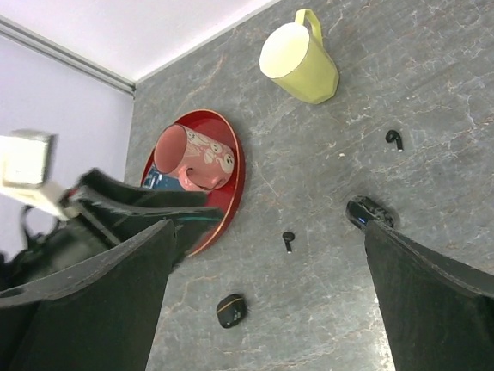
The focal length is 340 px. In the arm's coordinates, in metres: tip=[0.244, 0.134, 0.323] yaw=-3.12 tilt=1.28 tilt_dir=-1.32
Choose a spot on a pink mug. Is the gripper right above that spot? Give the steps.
Pink mug: pixel (190, 157)
Where the gripper would land: (436, 268)
Error right in the picture ≈ -0.307 m
Error up in the picture ≈ 0.182 m
Picture right, in the arm's axes = (cos(yaw), sin(yaw)) = (cos(-3.12), sin(-3.12)) = (-1.000, -0.022)
Picture up, in the arm's axes = (-sin(yaw), cos(yaw)) = (0.022, -1.000)
Move = error right × picture right + error up × picture up = -0.307 × (-1.000, -0.022) + 0.182 × (0.022, -1.000) = (0.311, -0.175) m
New position = tip + move = (0.244, 0.134) + (0.311, -0.175) = (0.555, -0.041) m
Length of the move = √(0.311² + (-0.175)²) = 0.357 m
Lined up (within 0.02 m)? 0.357 ≥ 0.02, so no
